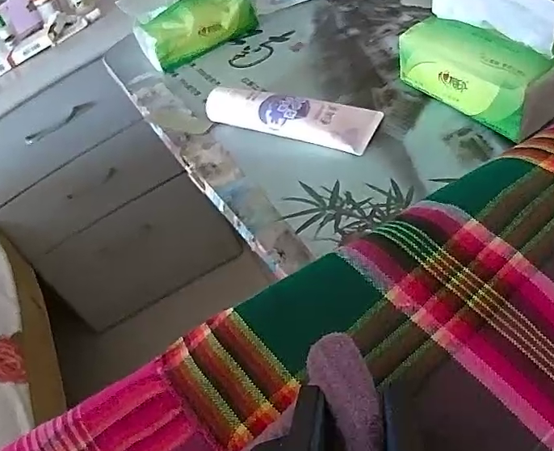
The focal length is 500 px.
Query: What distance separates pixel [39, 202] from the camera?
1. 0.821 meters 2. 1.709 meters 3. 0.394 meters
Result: 1
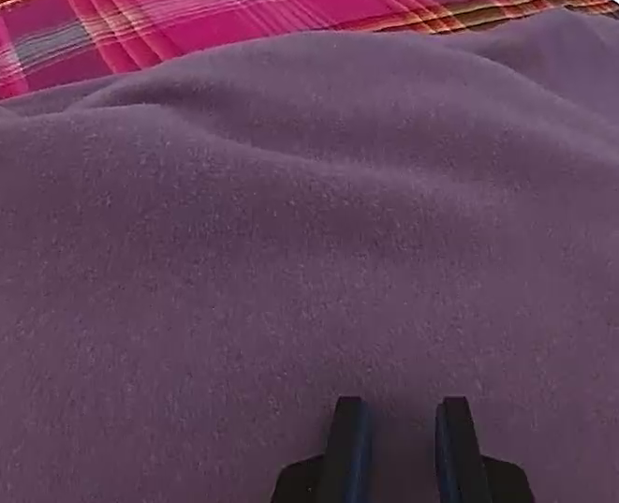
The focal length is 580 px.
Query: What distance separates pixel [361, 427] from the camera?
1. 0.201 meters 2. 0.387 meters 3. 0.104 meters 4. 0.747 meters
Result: 3
